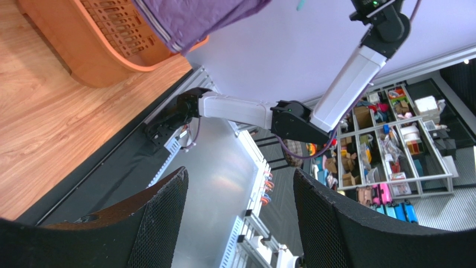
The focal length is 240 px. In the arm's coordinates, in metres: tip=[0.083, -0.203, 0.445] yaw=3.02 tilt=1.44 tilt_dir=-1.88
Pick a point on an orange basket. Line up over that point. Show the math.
Orange basket: pixel (108, 45)
Spot straight below the gripper: (9, 219)
Offset right in the image ≈ -0.005 m, ignoring height (the point only appears right of the landing spot because of the viewpoint)
Offset up in the image ≈ 0.270 m
Image right, in the arm's axes = (cos(yaw), sin(yaw)) = (cos(3.02), sin(3.02)) = (-0.993, 0.121)
Image up, in the arm's axes = (-sin(yaw), cos(yaw)) = (-0.121, -0.993)
Move = offset right * image right + offset up * image up = -0.005 * (-0.993, 0.121) + 0.270 * (-0.121, -0.993) = (-0.028, -0.269) m
Goal = tip + move = (0.083, -0.203) + (-0.028, -0.269) = (0.055, -0.472) m
Distance to move = sqrt((-0.028)^2 + (-0.269)^2) = 0.270 m
Already lined up (within 0.02 m)? 0.270 >= 0.02, so no
